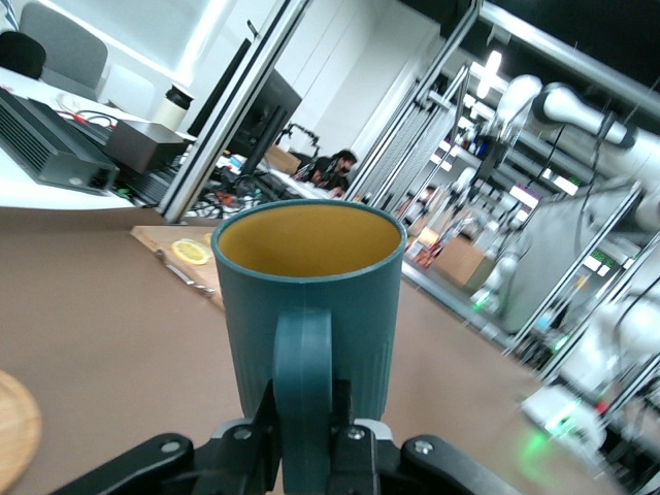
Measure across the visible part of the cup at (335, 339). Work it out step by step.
Actual size ≈ 6.3 cm
Edges: (233, 358), (394, 329)
Apparent size = √((394 − 233)² + (358 − 329)²) = 164 px
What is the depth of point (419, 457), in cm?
10.5
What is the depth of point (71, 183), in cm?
64.9
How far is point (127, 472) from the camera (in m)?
0.098
